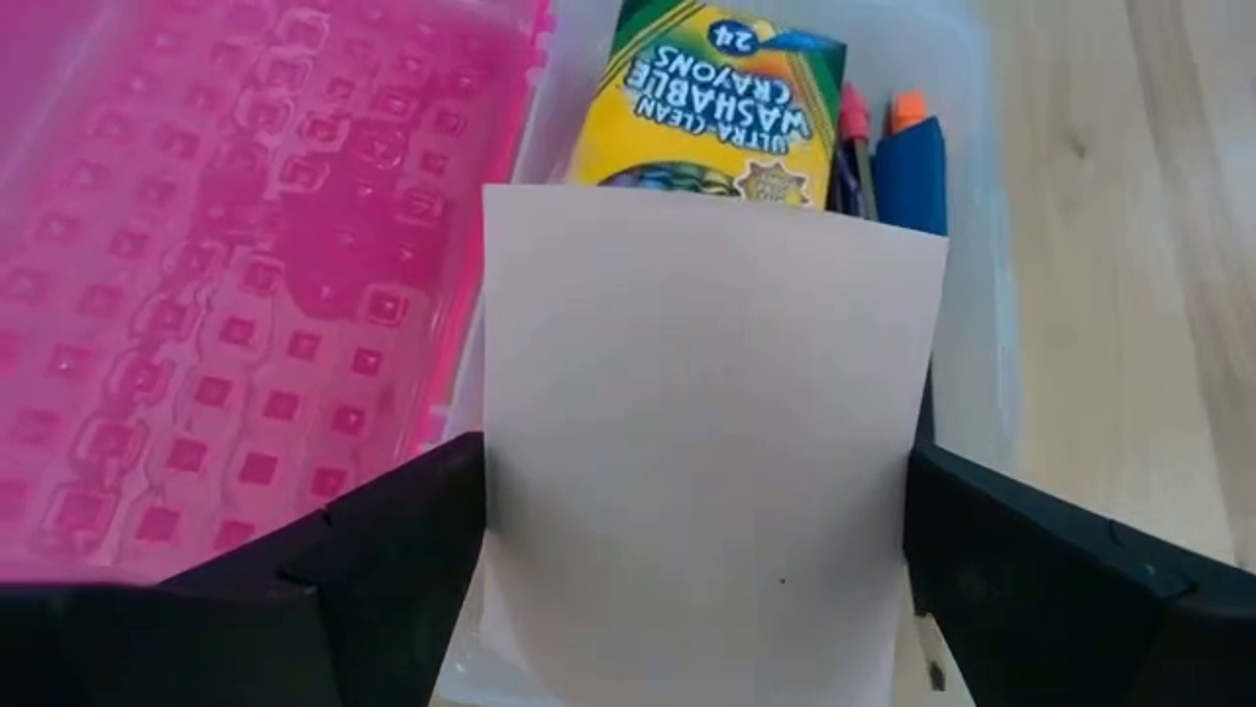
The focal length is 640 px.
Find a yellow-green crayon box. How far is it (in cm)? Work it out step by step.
Pixel: (731, 103)
Edge pixels: (598, 87), (838, 112)
Apparent size = sqrt((838 - 598)^2 + (112 - 87)^2) = 241 px
Actual size: about 7.1 cm
Depth = focal length * actual size / apparent size = 640 * 7.1 / 241 = 18.9 cm
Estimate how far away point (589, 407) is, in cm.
9.4
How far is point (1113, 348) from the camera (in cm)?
20.6
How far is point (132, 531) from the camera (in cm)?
15.3
